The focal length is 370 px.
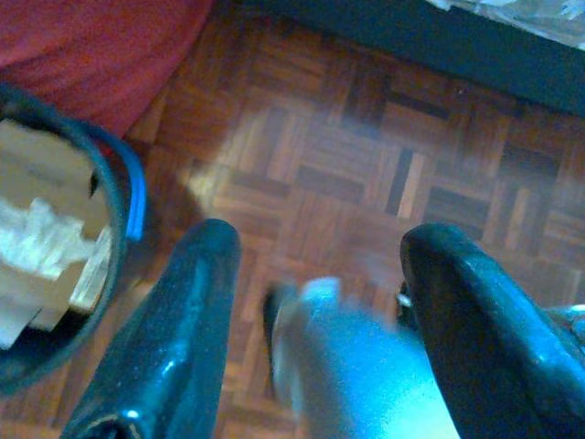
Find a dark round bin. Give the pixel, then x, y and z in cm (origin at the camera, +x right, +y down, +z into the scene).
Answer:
(82, 264), at (-28.1, 6.3, 48.8)

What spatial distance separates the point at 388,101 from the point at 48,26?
20.80 inches

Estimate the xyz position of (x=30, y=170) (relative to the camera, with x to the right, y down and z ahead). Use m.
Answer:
(-0.328, -0.058, 0.456)

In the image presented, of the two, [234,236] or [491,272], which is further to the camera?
[234,236]

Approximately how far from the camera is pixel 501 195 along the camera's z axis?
27.84 inches

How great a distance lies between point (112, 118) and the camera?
0.515 m

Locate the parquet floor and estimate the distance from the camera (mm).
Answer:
[348,156], 677 mm

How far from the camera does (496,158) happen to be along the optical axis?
70.6 centimetres

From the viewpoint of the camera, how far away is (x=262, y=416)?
0.656 meters

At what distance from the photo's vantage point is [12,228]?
470 millimetres

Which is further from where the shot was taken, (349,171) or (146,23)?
(349,171)

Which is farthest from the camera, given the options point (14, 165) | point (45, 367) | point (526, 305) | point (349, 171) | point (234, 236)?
point (349, 171)

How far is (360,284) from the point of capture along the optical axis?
672 mm

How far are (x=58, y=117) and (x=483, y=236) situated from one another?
0.700 meters

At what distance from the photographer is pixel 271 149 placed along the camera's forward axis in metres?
0.665

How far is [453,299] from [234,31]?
699 mm

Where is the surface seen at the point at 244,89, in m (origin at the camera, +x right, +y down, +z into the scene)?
(-0.089, -0.230, 0.661)

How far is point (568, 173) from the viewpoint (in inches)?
28.24

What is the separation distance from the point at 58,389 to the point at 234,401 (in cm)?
30.2
